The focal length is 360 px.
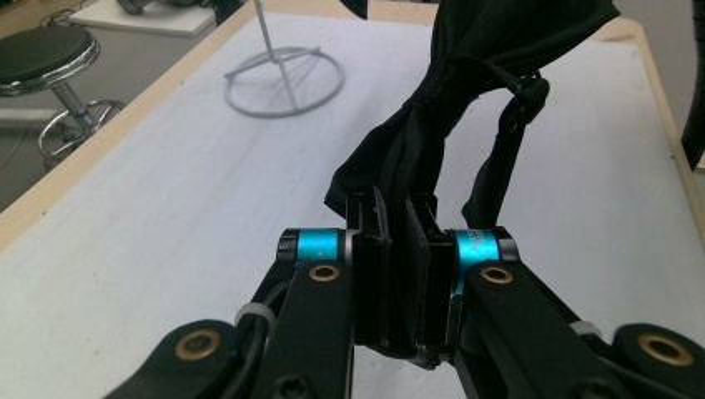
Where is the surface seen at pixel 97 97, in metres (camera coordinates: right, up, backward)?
(-1.137, 0.454, -1.593)

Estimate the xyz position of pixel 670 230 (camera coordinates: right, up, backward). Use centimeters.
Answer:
(23.3, -2.3, -26.2)

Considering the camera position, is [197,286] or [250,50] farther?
[250,50]

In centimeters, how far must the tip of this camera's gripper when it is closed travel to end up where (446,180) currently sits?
20.4

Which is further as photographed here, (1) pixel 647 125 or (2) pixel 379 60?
(2) pixel 379 60

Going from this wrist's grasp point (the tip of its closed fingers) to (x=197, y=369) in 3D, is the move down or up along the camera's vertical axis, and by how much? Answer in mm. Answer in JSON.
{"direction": "down", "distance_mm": 17}

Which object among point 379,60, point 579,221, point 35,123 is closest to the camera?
point 579,221

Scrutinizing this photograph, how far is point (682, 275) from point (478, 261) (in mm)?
255

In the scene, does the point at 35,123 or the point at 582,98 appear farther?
the point at 35,123

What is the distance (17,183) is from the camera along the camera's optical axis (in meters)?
1.289

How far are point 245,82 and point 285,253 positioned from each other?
0.382 m

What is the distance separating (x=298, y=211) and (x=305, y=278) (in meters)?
0.228

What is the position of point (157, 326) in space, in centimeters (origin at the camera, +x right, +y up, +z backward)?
(-13.1, -8.6, -24.1)

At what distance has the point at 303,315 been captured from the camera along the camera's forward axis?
2.35 inches

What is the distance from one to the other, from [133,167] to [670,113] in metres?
0.514

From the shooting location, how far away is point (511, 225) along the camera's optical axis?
27.3 cm

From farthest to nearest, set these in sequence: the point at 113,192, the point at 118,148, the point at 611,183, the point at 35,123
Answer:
the point at 35,123
the point at 118,148
the point at 113,192
the point at 611,183

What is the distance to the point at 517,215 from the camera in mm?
278

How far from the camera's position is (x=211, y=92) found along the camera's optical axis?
1.348 feet

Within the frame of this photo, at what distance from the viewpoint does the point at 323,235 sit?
8.8 centimetres

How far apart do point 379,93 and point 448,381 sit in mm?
285

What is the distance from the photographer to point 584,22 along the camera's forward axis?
0.275 feet

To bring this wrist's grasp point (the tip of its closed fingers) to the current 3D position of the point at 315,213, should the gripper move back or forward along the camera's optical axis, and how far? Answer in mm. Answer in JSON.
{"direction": "forward", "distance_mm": 178}

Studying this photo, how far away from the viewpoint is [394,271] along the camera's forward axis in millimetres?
90

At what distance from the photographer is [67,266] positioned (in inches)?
10.89

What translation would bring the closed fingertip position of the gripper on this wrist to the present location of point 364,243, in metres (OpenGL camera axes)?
(-0.007, -0.003, 0.031)

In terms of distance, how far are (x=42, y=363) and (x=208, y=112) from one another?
0.848ft
